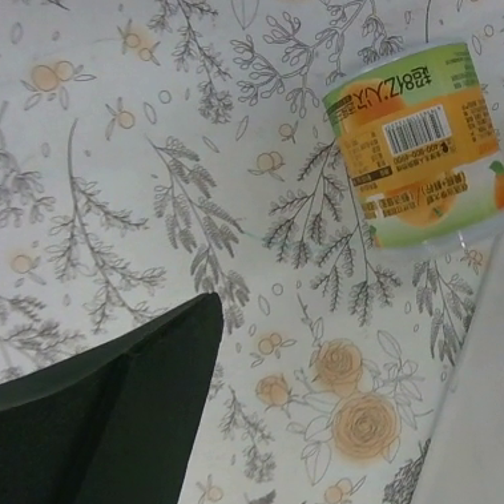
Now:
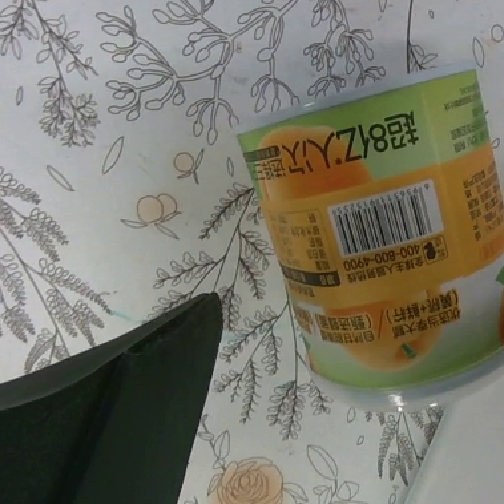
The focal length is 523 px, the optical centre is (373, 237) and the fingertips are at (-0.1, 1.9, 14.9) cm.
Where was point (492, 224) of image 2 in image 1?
[483, 134]
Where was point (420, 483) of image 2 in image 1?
[462, 361]
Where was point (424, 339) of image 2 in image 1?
[446, 203]
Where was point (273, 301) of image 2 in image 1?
[347, 223]
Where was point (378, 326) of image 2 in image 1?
[417, 198]
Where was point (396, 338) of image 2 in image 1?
[429, 204]
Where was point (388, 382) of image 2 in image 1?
[427, 234]
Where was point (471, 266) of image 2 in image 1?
[471, 157]
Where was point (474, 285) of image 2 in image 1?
[474, 169]
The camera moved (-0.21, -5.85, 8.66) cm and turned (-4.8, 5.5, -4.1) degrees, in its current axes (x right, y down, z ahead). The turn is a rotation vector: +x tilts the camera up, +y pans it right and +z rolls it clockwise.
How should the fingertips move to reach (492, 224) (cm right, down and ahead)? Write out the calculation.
Match in image 1: (483, 134)
Lens distortion: small
With the camera's turn undone = (483, 134) rotated by (4.8, -5.5, 4.1) degrees = (442, 96)
Disparity in y = 96 - 224 = -128 px
Pixels from centre = 96 - 237 = -141 px
Depth = (focal length · move down - pixels from centre · move ahead) / disparity = (523 · (-5.85) - (-141) · 8.66) / (-128) = (-3059.55 - (-1221.06)) / (-128) = -1838.49 / (-128) = 14.4 cm
Right of the camera = (x - centre x) · depth / focal length = (492 - 373) · 14.4 / 523 = 3.3 cm
Down from the camera = (y - centre y) · depth / focal length = (224 - 237) · 14.4 / 523 = -0.4 cm
Offset = (right, down, depth) - fingertips = (3.3, -0.4, 14.4) - (-0.1, 1.9, 14.9) = (3.4, -2.3, -0.5) cm
Is that point where the fingertips would close? no
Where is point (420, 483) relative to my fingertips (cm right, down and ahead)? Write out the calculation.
Match in image 1: (462, 361)
Lens distortion: small
With the camera's turn undone = (462, 361) rotated by (4.8, -5.5, 4.1) degrees = (403, 319)
Disparity in y = 319 - 483 = -164 px
Pixels from centre = 319 - 237 = 82 px
Depth = (focal length · move down - pixels from centre · move ahead) / disparity = (523 · (-5.85) - 82 · 8.66) / (-164) = (-3059.55 - 710.12) / (-164) = -3769.67 / (-164) = 23.0 cm
Right of the camera = (x - centre x) · depth / focal length = (420 - 373) · 23.0 / 523 = 2.1 cm
Down from the camera = (y - centre y) · depth / focal length = (483 - 237) · 23.0 / 523 = 10.8 cm
Offset = (right, down, depth) - fingertips = (2.1, 10.8, 23.0) - (-0.1, 1.9, 14.9) = (2.2, 8.9, 8.1) cm
Is that point where the fingertips would close? no
